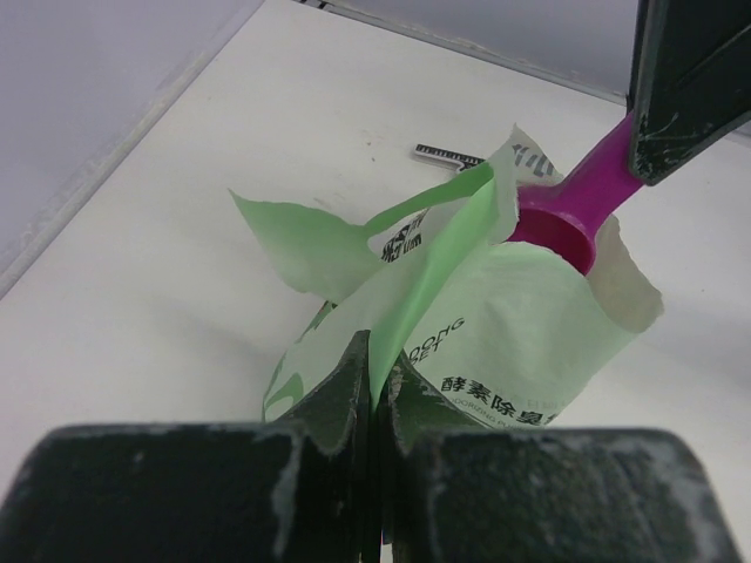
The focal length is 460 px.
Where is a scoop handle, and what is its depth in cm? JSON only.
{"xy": [601, 182], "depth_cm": 18.6}
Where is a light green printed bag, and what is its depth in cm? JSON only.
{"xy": [496, 321], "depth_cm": 18.5}
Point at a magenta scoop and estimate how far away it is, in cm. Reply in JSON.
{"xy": [561, 217], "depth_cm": 19.4}
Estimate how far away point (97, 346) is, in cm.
42.3
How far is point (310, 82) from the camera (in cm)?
56.1
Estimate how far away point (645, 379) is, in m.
0.407
